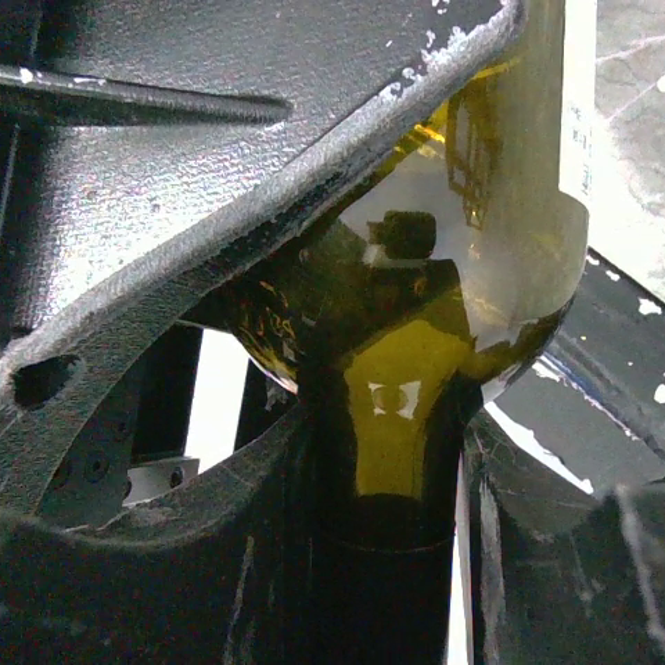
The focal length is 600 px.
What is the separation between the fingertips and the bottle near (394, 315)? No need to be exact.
0.05 m.
